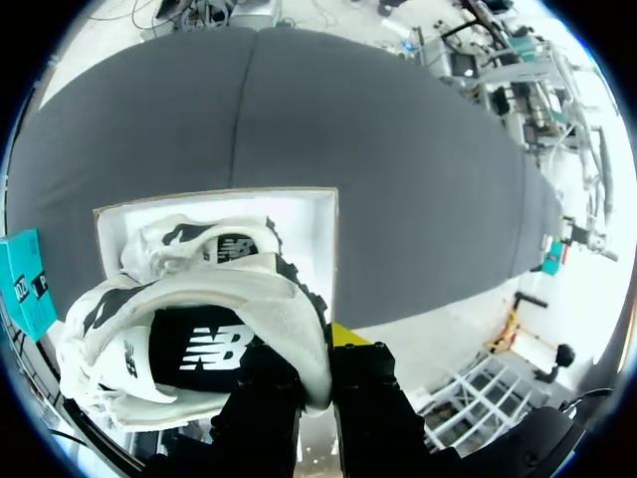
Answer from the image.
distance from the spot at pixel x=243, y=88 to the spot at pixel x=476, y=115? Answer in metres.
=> 0.691
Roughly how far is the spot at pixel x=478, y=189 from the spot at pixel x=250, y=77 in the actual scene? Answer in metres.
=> 0.676
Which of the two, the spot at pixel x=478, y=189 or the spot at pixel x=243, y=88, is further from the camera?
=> spot at pixel x=478, y=189
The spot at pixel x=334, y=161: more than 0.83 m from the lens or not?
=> Nope
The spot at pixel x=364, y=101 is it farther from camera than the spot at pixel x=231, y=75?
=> Yep
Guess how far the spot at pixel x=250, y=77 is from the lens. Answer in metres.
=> 0.279
